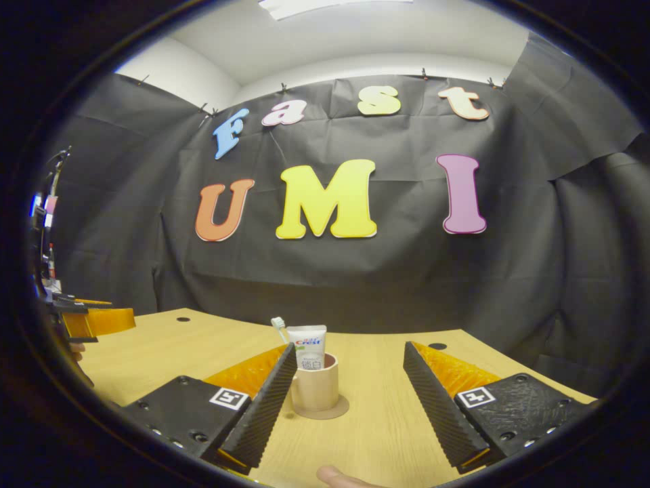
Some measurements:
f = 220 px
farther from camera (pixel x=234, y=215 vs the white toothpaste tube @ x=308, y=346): Pixel x=234, y=215
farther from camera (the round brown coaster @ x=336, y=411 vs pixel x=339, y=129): Pixel x=339, y=129
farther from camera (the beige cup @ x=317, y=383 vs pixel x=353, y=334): Pixel x=353, y=334
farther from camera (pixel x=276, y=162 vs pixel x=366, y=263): Pixel x=276, y=162
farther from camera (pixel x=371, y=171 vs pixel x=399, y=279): Pixel x=371, y=171
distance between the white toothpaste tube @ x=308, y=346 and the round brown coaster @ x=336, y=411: 16.7 cm
